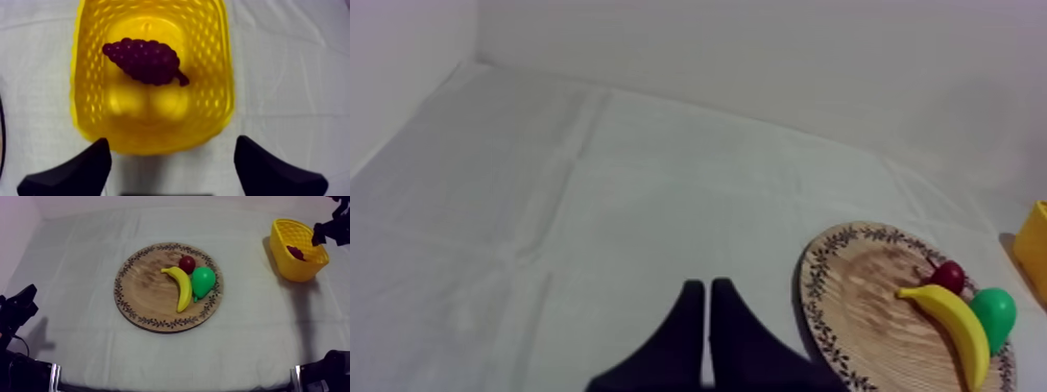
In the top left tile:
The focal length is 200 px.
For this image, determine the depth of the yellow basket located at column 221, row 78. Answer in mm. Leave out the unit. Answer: 252
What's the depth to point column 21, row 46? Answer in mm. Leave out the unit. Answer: 272
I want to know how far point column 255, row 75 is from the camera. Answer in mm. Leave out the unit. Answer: 343
